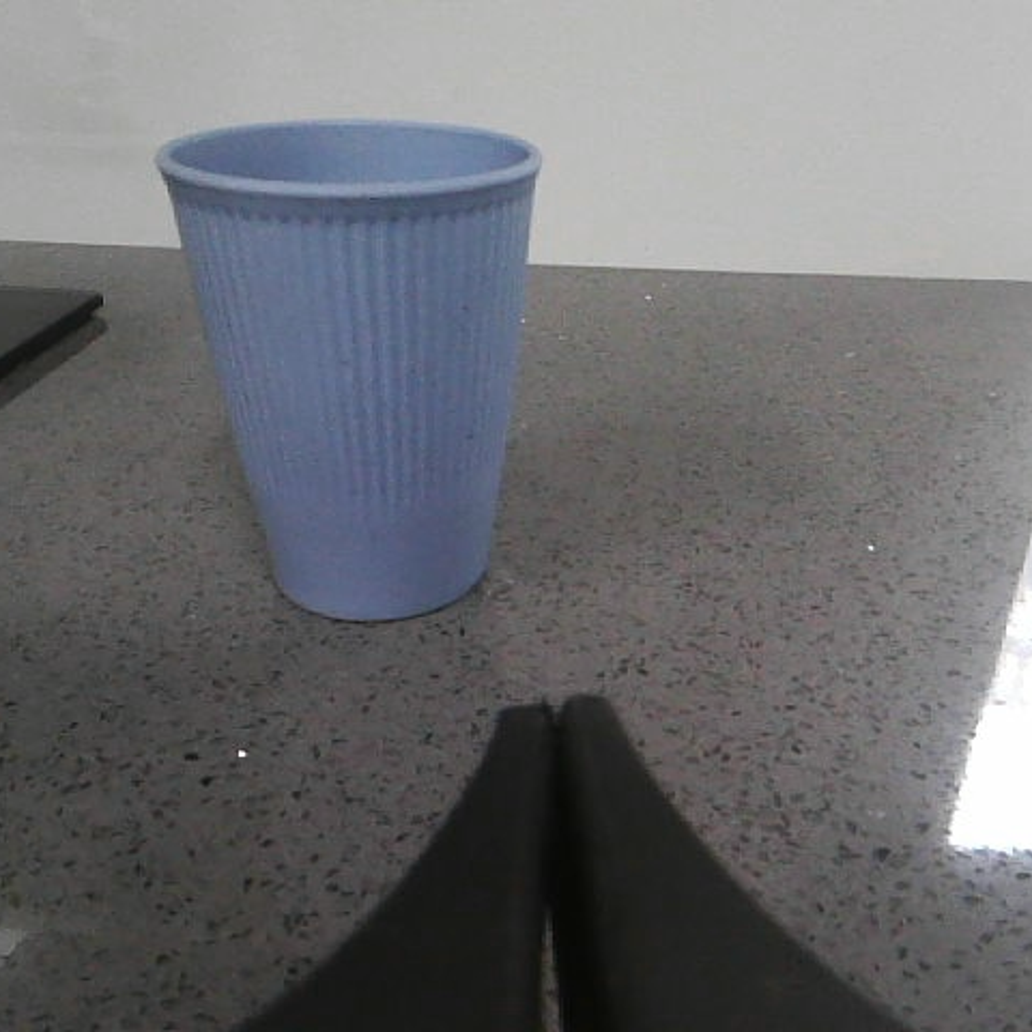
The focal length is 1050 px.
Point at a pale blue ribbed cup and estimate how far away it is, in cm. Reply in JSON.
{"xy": [362, 366], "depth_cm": 21.8}
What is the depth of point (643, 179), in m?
0.531
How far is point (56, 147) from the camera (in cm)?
54.0
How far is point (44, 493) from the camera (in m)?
0.316
